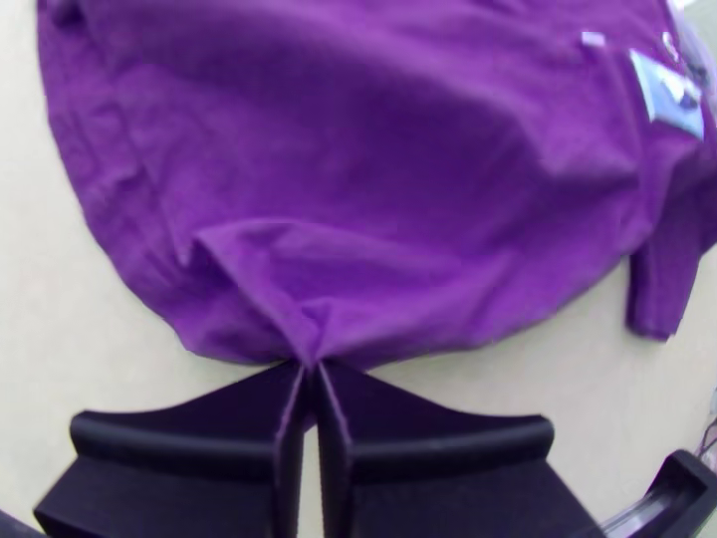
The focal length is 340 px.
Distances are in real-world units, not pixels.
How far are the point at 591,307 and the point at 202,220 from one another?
0.213 meters

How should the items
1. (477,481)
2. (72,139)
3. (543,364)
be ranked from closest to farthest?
(477,481)
(72,139)
(543,364)

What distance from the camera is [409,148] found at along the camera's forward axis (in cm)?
12.4

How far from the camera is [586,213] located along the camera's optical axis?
0.444ft

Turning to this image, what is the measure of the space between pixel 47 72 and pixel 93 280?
0.399 feet

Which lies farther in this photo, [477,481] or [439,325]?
[439,325]

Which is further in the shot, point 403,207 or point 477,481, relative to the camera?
point 403,207

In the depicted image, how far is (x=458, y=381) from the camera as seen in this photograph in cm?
15.4

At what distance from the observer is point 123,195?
0.374 feet

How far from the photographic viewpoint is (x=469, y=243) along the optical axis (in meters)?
0.132

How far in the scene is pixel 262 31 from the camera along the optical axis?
4.21 inches

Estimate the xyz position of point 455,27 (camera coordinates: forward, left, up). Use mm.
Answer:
(130, -51, 114)

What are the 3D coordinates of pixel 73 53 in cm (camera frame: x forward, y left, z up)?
(10.3, 14.0, 11.5)

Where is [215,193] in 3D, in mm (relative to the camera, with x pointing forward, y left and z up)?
(118, 53, 28)

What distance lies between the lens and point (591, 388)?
0.582 ft

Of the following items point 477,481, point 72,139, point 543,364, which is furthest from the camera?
point 543,364

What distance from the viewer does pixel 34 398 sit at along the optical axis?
0.357 feet

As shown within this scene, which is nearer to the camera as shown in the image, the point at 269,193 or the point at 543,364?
the point at 269,193

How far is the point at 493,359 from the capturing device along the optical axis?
0.159 m

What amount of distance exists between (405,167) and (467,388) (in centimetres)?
10.6

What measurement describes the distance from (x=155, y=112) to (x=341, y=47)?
0.080m

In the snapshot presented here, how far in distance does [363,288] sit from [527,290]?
0.074 m

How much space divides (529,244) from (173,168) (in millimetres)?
150
